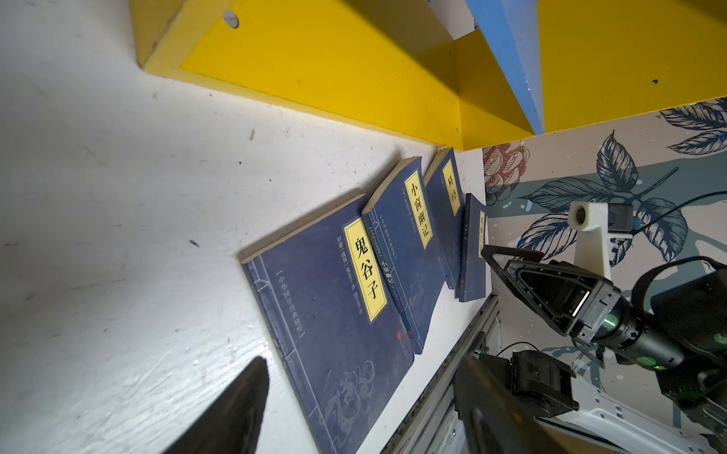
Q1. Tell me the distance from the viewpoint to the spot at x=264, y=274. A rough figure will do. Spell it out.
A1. one hundred sixty-two millimetres

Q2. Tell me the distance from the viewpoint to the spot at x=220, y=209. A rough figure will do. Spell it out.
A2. one hundred fifty-one millimetres

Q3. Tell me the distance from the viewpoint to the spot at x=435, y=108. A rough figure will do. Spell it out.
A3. four hundred two millimetres

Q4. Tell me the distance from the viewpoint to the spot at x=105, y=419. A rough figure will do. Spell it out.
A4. one hundred ten millimetres

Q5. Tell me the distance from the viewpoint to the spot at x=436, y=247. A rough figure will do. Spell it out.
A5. three hundred sixty-five millimetres

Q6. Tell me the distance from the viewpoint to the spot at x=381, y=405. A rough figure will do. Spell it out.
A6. two hundred forty-eight millimetres

